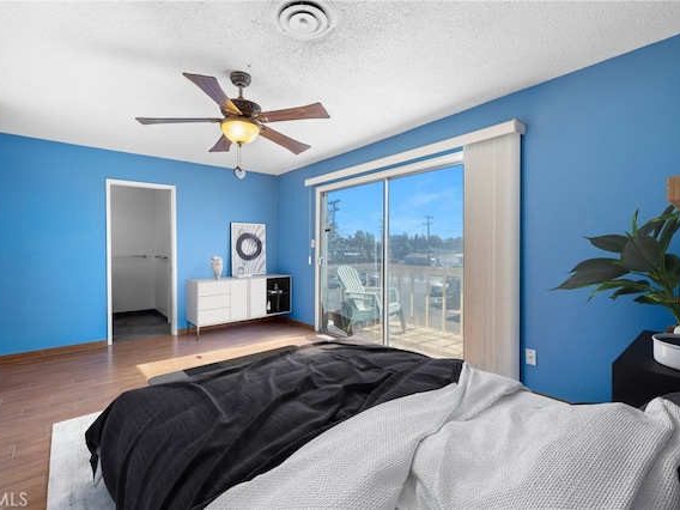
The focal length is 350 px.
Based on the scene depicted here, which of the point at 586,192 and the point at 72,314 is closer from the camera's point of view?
the point at 586,192

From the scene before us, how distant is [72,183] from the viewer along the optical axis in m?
3.98

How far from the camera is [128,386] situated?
119 inches

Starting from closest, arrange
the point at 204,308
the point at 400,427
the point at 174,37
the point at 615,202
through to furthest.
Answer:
1. the point at 400,427
2. the point at 174,37
3. the point at 615,202
4. the point at 204,308

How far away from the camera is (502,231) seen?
9.43 ft

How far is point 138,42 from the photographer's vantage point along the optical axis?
205 centimetres

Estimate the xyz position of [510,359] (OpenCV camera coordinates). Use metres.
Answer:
(1.35, 0.83, 2.84)

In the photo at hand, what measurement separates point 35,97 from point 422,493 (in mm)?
3764

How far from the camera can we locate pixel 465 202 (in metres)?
3.12

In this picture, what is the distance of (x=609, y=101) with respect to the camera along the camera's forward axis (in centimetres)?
241

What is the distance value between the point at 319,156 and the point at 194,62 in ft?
8.25

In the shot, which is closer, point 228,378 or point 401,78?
point 228,378

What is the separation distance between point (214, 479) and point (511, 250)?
2.60 meters

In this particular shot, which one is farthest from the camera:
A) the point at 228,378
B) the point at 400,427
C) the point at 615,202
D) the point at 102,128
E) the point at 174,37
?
the point at 102,128

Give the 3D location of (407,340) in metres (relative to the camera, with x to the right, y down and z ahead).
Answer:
(0.75, 0.96, 3.98)

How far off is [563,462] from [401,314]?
3.28m

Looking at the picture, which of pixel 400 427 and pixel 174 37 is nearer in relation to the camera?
pixel 400 427

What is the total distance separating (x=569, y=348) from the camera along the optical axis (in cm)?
261

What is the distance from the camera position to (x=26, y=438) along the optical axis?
2166 mm

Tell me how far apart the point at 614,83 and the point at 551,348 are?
1883 mm

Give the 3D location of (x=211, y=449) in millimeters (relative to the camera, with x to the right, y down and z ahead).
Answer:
(-409, 616, 1095)

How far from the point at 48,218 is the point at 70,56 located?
2452 millimetres

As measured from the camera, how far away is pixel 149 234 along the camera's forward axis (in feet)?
20.8
